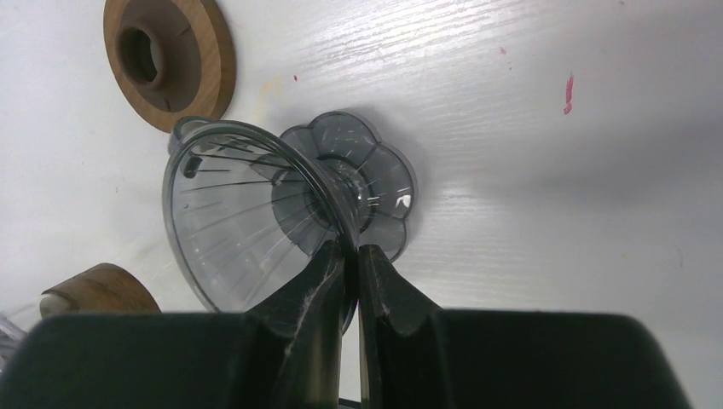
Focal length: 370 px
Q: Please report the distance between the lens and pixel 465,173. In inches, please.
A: I'd say 7.4 inches.
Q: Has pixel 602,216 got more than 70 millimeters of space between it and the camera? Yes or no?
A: yes
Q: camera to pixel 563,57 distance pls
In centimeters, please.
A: Maybe 15.3 centimeters.
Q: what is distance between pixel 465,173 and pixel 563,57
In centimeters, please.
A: I get 6.6 centimeters.
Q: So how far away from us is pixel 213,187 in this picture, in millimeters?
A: About 174 millimeters from the camera.
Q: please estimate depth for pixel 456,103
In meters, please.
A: Its depth is about 0.178 meters.
